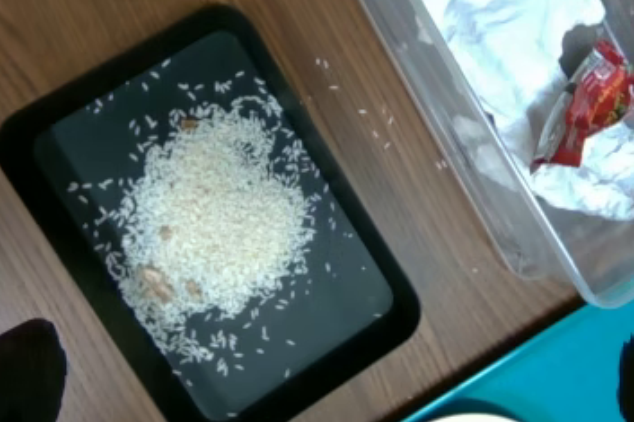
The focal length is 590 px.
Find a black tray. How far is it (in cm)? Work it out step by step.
Position in the image: (65, 142)
Opposite edges: (105, 63), (320, 398)
Span in pixels = sqrt((320 - 105)**2 + (398 - 63)**2) = 398 px
Physical span ~ 29.0 cm
Distance = focal length * physical span / span in pixels = 590 * 29.0 / 398 = 43.0 cm
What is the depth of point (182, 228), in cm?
41.9
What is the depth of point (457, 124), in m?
0.438
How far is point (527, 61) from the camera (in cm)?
43.8
